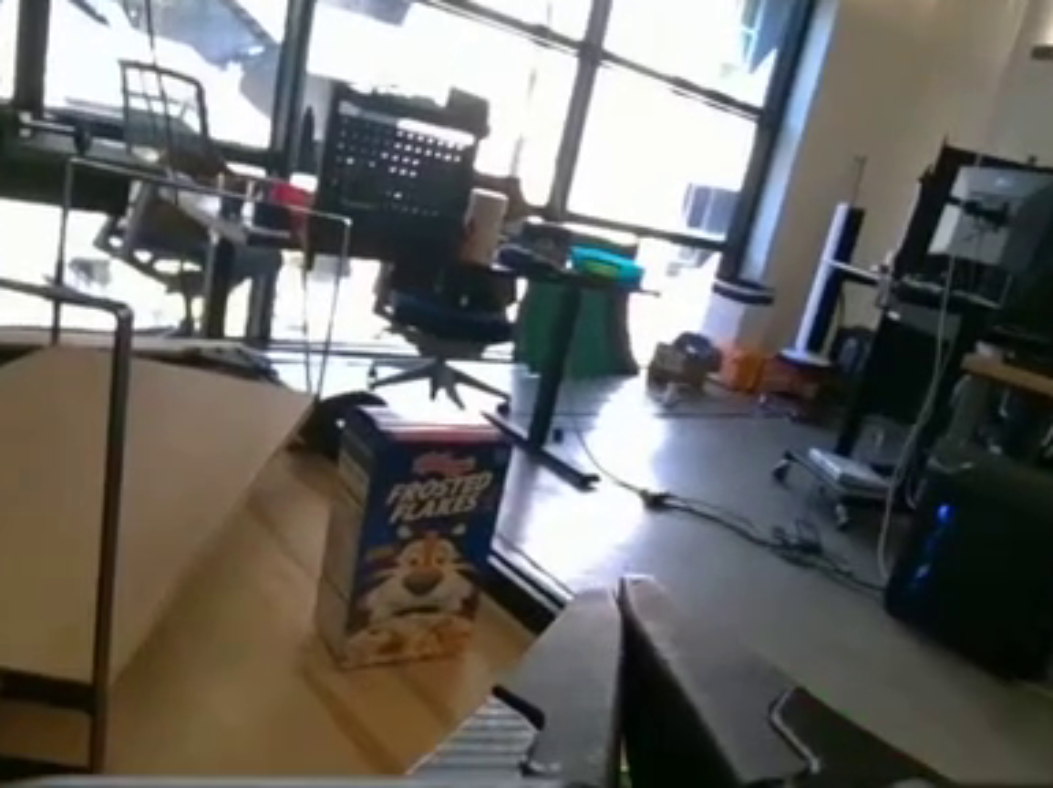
<question>how wide is the box @ 422,466, more than 20 cm? (Y/N)</question>
<answer>N</answer>
<question>Please report the distance between the lens and the box @ 422,466.</question>
<answer>41 cm</answer>
